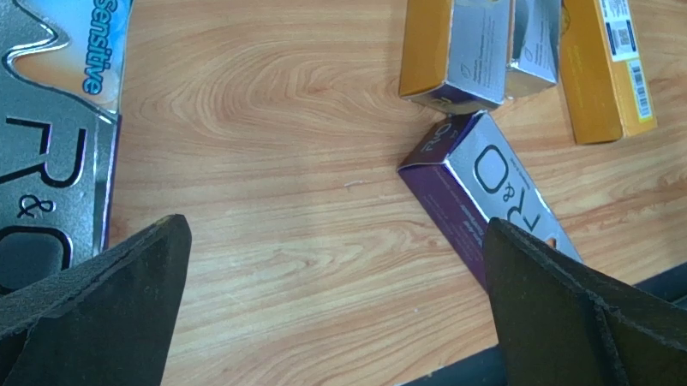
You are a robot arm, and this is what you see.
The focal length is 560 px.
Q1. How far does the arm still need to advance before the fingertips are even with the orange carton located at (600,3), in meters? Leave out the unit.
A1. 0.257

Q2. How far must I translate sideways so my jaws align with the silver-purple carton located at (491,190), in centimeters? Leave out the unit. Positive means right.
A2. +8.5

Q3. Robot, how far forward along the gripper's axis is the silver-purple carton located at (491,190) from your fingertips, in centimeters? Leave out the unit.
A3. 10.8

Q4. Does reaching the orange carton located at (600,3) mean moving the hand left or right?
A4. right

